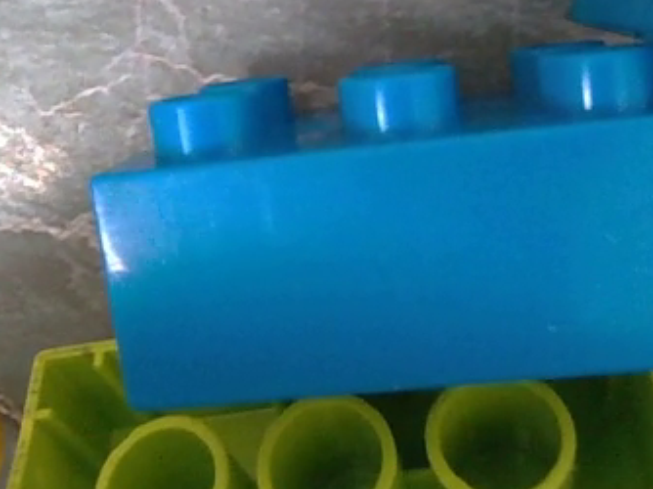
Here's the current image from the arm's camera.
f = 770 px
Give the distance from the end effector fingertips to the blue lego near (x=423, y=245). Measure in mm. 48
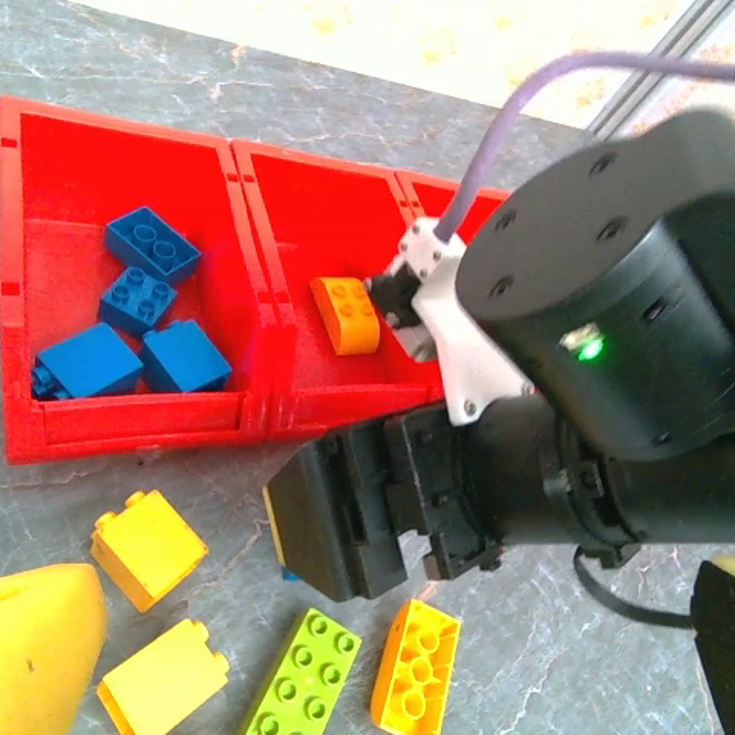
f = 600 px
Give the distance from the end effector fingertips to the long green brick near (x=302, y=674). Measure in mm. 218
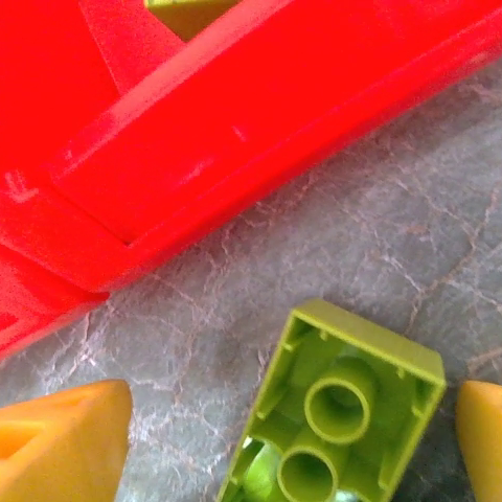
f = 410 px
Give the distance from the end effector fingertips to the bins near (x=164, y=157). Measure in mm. 60
